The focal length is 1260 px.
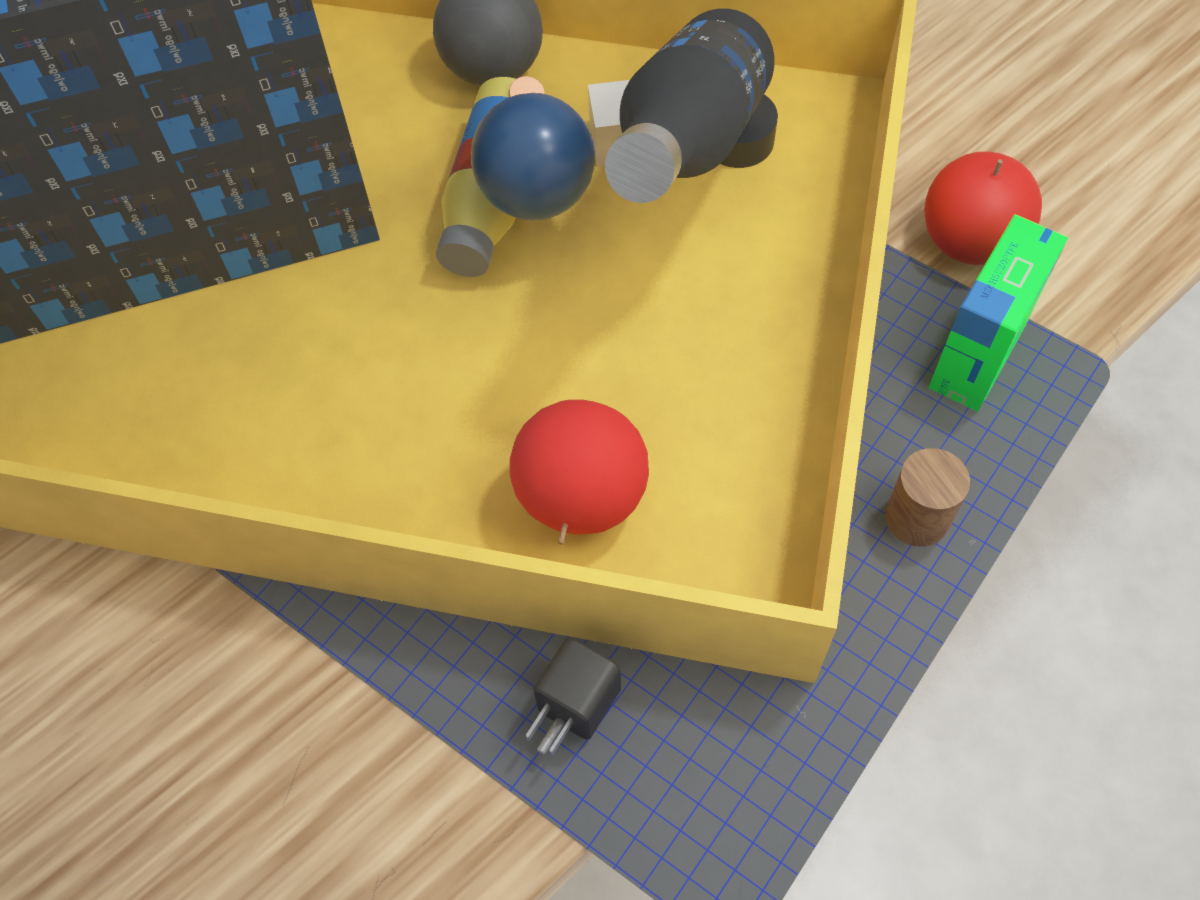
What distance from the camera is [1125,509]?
130.1 centimetres

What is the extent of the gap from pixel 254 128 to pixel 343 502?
19.4cm

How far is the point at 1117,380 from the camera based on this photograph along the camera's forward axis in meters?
1.374

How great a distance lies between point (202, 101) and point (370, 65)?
0.213 meters

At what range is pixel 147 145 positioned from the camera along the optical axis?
0.617 meters

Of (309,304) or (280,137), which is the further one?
(309,304)

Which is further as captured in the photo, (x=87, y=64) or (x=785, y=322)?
(x=785, y=322)

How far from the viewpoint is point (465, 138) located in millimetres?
721

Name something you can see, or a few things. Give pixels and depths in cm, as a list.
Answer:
- charger (574,693): 56.5 cm

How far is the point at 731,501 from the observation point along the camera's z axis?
2.124 ft

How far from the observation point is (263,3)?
0.569 metres

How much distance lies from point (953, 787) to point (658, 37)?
2.452 feet

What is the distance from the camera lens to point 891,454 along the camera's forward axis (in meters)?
0.661

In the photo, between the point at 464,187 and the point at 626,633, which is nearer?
the point at 626,633

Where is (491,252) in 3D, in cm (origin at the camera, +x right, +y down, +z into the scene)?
(-6.0, -11.0, 69.9)

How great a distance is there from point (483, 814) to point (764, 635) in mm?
154

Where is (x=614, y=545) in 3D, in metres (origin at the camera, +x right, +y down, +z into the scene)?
(0.007, 0.048, 0.637)

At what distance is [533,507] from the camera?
1.982ft
